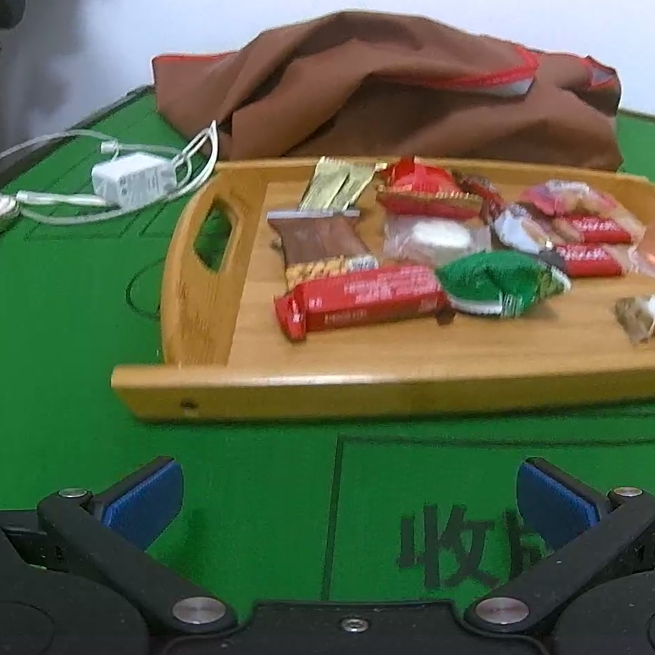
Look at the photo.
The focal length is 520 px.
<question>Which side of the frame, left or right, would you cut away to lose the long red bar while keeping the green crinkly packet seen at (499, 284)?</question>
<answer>Left.</answer>
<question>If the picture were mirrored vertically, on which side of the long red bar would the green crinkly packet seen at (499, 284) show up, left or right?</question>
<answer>Right.</answer>
